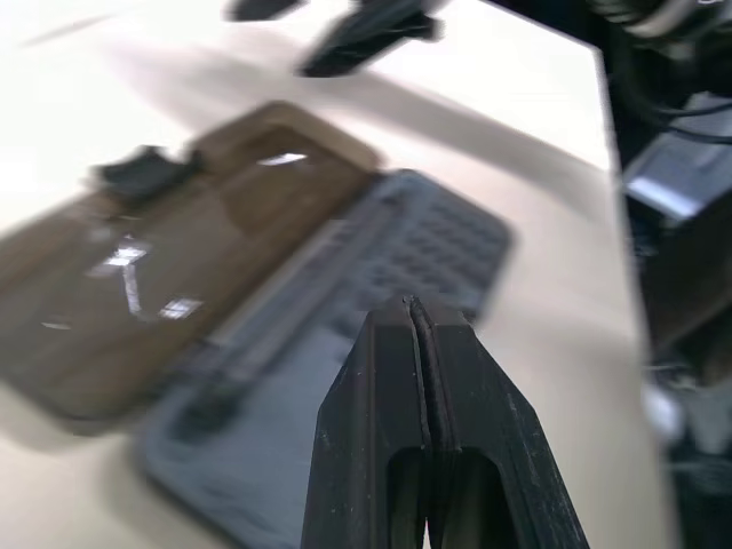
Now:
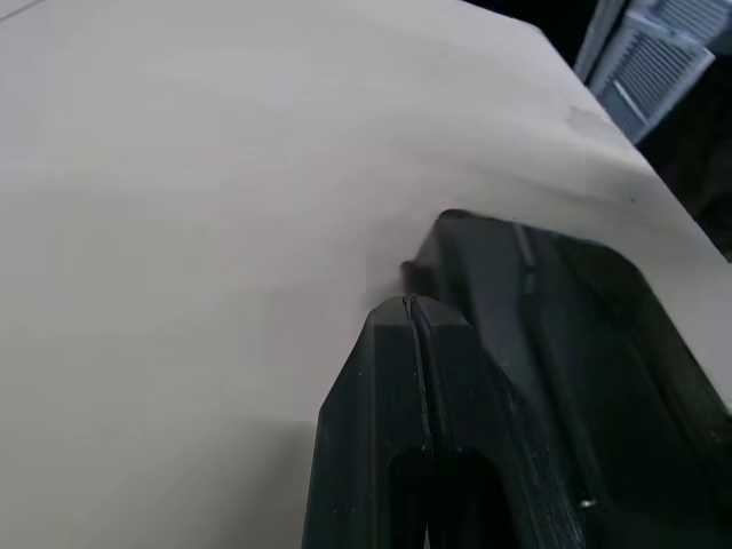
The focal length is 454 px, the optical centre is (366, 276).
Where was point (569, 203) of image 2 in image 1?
[528, 169]
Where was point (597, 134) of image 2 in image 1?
[605, 138]
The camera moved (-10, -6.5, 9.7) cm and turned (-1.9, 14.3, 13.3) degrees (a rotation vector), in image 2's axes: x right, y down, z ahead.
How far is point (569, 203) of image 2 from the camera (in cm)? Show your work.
Same point in image 1: (528, 169)
Lens distortion: small
With the camera's turn undone = (528, 169) rotated by (1.9, -14.3, -13.3) degrees = (381, 138)
Shift in x = 381 - 569 = -188 px
Pixels from centre = 381 - 366 = 15 px
Depth = (focal length * move right - pixels from centre * move ahead) / shift = (454 * (-10) - 15 * 9.7) / (-188) = (-4540 - 145.5) / (-188) = -4685.5 / (-188) = 24.9 cm
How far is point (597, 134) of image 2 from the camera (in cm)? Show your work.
Same point in image 1: (605, 138)
Lens distortion: small
With the camera's turn undone = (605, 138) rotated by (1.9, -14.3, -13.3) degrees = (442, 98)
Shift in x = 442 - 597 = -155 px
Pixels from centre = 442 - 366 = 76 px
Depth = (focal length * move right - pixels from centre * move ahead) / shift = (454 * (-10) - 76 * 9.7) / (-155) = (-4540 - 737.2) / (-155) = -5277.2 / (-155) = 34.0 cm
